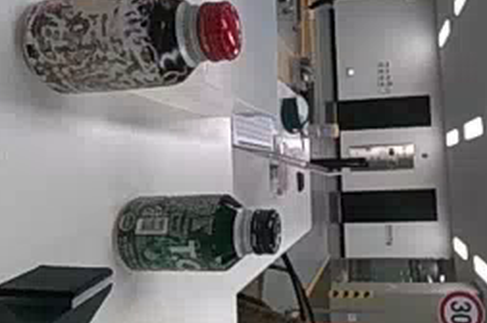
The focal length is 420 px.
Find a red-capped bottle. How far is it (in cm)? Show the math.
Pixel: (108, 39)
Edge pixels: (23, 51), (239, 27)
Size in the image = √((239 - 23)² + (51 - 27)²) = 217 px
Real size ≈ 12.9 cm
Depth = focal length · real size / size in the image = 420 · 12.9 / 217 = 25.0 cm
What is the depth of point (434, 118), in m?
7.372
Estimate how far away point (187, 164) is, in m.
0.473
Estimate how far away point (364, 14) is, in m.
7.590
